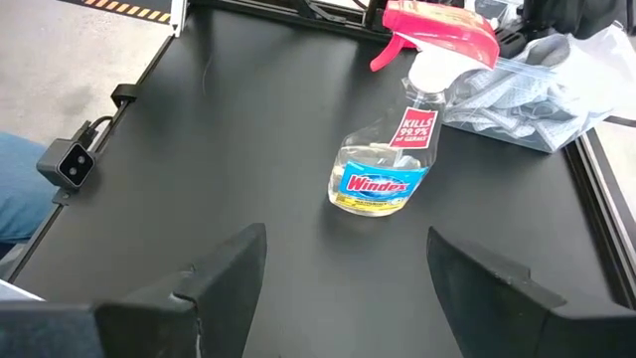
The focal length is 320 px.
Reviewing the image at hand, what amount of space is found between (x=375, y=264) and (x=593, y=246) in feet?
1.089

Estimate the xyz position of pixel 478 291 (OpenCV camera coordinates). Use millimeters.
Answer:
(39, 27, 77)

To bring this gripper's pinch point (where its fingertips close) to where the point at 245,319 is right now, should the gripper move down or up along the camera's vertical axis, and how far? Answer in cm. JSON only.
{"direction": "down", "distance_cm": 1.8}

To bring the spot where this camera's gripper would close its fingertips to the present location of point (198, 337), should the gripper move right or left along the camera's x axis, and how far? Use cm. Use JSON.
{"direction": "left", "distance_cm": 3.2}

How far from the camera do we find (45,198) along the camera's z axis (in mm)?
623

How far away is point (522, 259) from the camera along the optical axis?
0.435 meters

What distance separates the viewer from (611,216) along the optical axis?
0.468 meters

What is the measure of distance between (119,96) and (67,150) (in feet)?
0.487

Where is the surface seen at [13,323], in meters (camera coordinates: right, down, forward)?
(-0.033, 0.015, 0.034)

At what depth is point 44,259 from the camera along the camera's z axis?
35.0 centimetres

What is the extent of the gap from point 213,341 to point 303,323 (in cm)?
31.6

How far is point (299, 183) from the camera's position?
449 millimetres

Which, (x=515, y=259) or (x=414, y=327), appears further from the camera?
(x=515, y=259)

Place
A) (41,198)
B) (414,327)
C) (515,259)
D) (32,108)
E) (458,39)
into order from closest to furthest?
(458,39) < (414,327) < (515,259) < (41,198) < (32,108)

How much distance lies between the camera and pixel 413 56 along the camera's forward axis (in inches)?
25.43

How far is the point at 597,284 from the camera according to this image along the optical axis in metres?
0.428

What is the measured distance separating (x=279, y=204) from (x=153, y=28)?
200.0cm

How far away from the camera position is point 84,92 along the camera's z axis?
1584 mm

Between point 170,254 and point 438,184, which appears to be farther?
point 438,184

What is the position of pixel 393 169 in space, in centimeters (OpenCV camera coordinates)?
(7.7, -1.2, 33.8)

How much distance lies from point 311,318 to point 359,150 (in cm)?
19.4

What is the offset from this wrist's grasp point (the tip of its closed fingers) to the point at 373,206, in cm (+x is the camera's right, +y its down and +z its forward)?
(5.6, 1.3, 29.3)

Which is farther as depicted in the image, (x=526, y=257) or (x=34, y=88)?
(x=34, y=88)

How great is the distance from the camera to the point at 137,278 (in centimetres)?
35.4

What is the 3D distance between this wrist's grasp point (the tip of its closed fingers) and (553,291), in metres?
0.058

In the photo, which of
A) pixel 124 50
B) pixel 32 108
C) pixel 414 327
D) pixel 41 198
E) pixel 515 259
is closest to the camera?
pixel 414 327

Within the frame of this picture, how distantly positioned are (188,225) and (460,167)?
1.339ft
